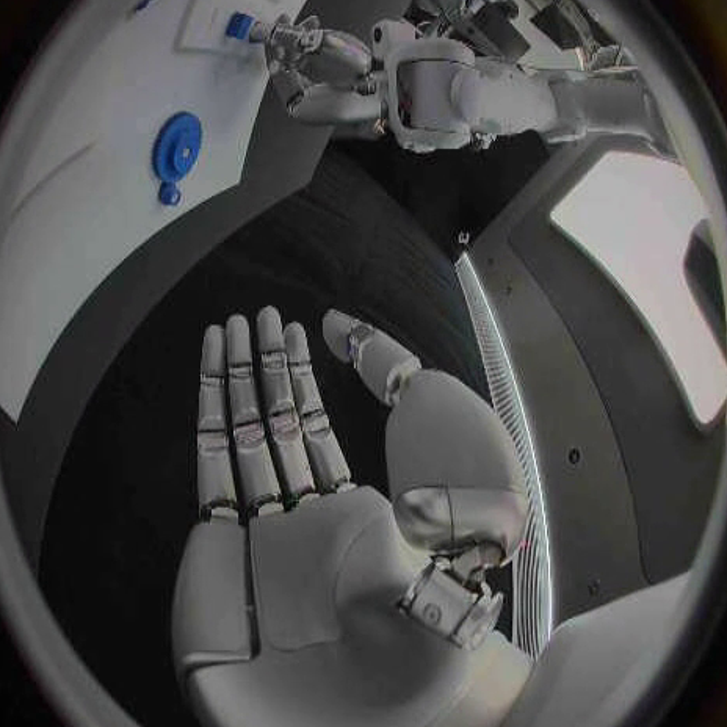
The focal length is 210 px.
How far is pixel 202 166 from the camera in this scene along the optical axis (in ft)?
0.579

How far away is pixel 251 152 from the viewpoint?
263 millimetres

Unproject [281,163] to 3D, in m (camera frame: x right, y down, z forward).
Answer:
(-0.191, -0.381, 0.391)

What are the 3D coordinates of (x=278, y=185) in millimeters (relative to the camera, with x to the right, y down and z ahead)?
(-219, -372, 447)

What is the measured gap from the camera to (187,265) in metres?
0.258

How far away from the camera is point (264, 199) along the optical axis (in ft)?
1.387

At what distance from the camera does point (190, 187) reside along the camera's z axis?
0.578 ft

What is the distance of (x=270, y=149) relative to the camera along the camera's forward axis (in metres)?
0.311

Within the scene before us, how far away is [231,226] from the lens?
345 mm

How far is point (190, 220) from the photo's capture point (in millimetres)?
214

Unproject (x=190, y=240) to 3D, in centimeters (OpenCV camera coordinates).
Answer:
(-26.6, -15.4, 23.7)

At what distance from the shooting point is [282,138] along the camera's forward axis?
12.84 inches
